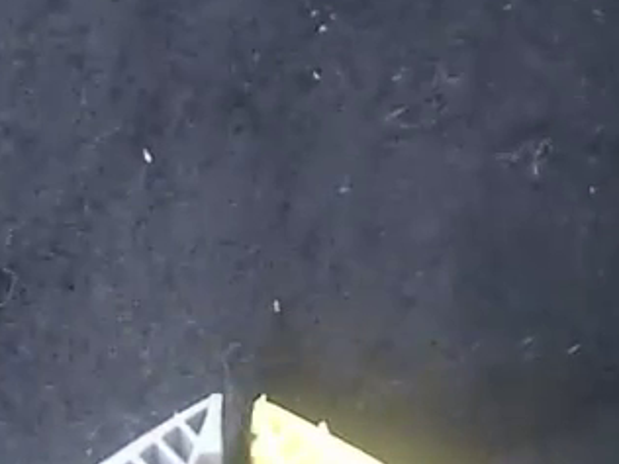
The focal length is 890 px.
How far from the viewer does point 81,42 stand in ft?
0.482

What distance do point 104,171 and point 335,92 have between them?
0.127 feet

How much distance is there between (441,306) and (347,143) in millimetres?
29

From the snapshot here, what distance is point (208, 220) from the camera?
5.54 inches

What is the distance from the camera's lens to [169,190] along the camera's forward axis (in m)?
0.142

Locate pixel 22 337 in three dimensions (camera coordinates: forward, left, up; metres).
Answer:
(0.139, 0.045, -0.017)

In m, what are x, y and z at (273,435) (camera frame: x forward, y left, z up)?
(0.116, 0.005, -0.027)

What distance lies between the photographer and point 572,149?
0.140 meters

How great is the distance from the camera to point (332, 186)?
0.140 metres

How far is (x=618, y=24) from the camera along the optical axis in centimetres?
14.3

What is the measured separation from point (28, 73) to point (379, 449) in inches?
3.23

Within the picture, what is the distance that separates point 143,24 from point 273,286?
0.156 ft

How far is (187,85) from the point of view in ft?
0.473

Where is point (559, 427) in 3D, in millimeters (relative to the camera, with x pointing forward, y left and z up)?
(133, -38, -30)

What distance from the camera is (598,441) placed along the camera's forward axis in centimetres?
13.3

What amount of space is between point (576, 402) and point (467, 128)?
0.150ft

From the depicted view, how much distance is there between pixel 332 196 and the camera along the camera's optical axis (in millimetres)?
140

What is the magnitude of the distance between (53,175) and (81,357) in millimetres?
29
